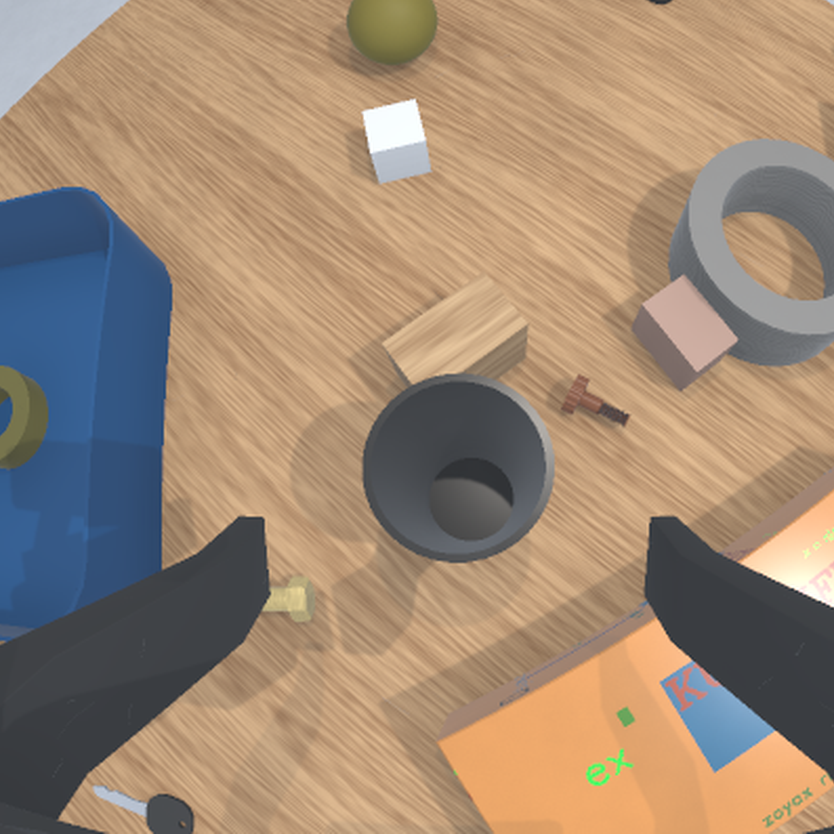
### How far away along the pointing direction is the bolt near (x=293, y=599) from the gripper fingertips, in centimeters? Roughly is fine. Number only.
12

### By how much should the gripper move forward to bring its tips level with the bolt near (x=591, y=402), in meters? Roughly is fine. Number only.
0.15

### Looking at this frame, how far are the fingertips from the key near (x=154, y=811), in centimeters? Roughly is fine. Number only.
26

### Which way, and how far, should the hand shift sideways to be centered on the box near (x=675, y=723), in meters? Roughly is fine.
0.08 to the right

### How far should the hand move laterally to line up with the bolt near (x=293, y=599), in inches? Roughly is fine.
3 to the left

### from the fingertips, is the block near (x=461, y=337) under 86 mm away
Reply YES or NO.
NO

